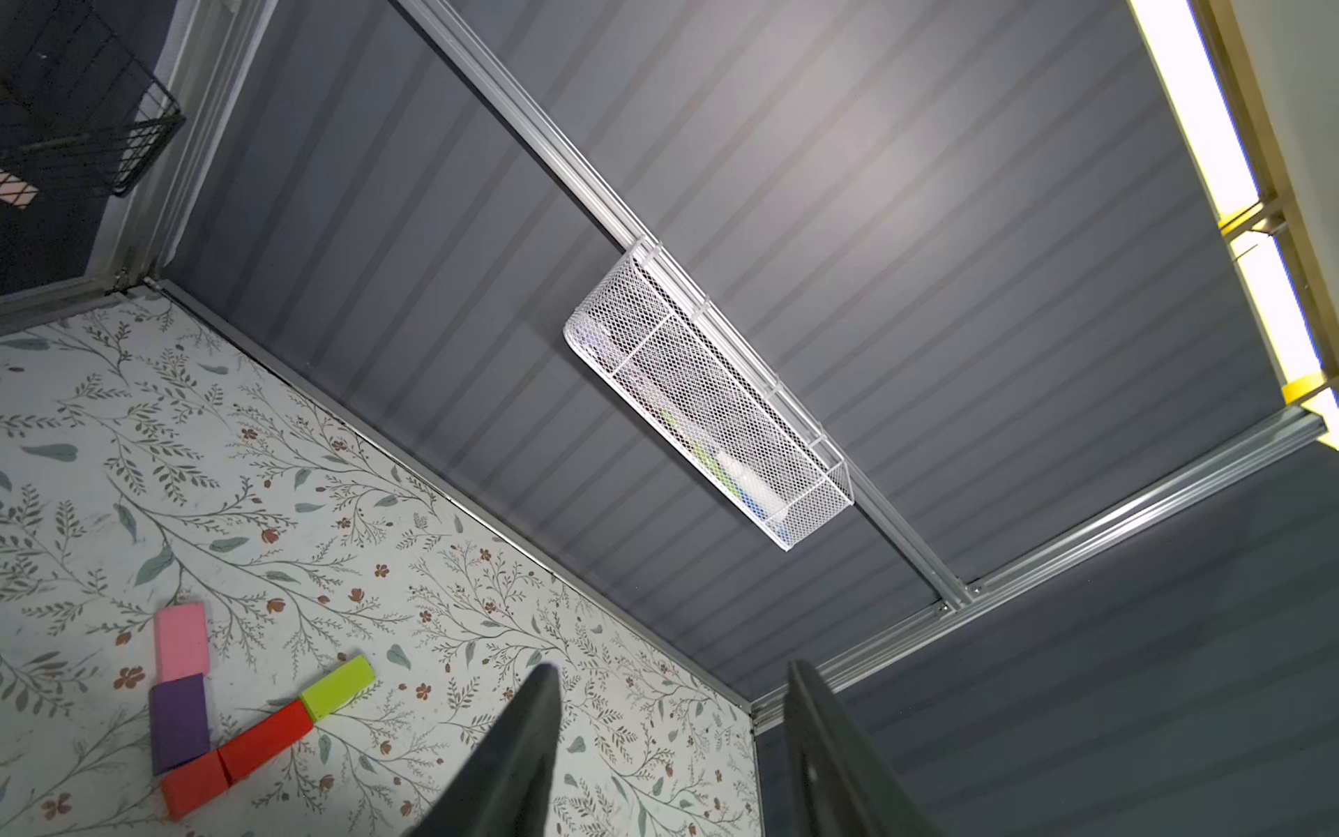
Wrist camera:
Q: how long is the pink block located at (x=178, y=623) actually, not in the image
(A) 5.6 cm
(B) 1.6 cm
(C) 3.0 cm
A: (A) 5.6 cm
